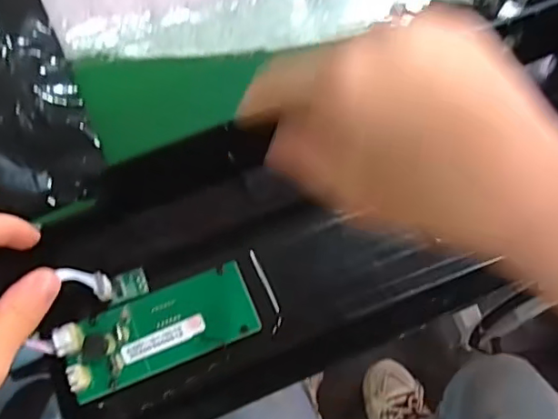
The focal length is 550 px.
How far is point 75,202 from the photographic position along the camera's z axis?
375 mm

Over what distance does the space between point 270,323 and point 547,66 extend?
0.849 feet

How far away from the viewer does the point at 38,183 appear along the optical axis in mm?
375

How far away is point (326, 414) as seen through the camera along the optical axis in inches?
40.11

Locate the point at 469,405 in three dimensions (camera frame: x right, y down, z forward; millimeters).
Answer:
(212, 219, 576)

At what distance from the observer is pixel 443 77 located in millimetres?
190

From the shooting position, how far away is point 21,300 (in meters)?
0.272

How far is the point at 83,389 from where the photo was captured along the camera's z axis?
30.9cm

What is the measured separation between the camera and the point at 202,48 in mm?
426

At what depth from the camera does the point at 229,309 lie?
32.5 centimetres

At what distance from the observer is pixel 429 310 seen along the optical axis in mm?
293

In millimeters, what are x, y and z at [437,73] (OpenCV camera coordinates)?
(54, -44, 190)

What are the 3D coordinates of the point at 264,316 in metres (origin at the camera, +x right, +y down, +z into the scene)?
(-0.008, 0.066, 0.324)
